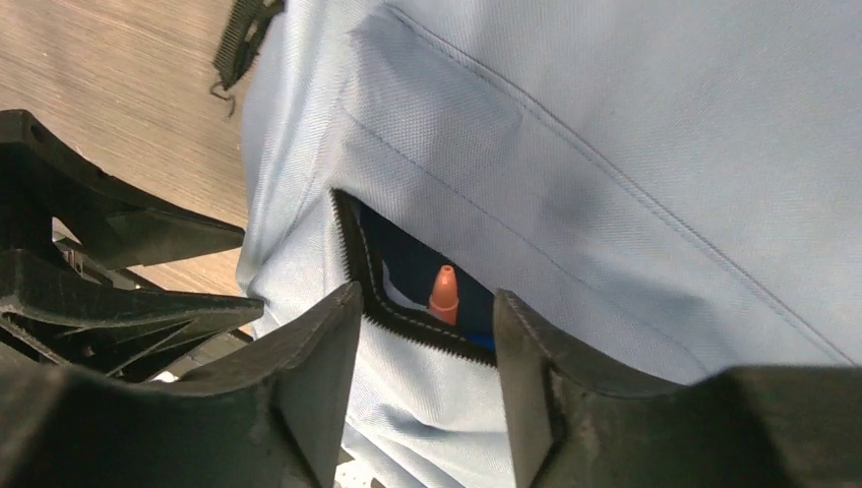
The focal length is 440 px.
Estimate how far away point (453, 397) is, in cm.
16.7
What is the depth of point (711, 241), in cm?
15.3
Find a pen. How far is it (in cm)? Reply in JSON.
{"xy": [444, 290], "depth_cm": 14.4}
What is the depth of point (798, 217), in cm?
13.9
